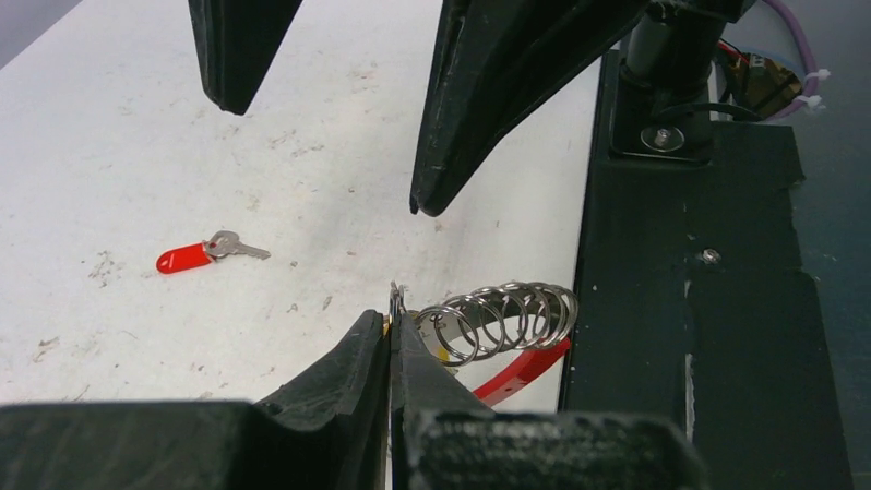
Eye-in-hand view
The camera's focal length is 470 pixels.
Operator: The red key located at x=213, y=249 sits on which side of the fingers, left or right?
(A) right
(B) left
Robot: B
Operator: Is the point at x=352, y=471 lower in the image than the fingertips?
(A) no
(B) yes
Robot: B
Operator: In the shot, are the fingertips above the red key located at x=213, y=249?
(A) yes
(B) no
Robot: B
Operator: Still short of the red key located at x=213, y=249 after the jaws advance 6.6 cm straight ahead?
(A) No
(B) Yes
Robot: B
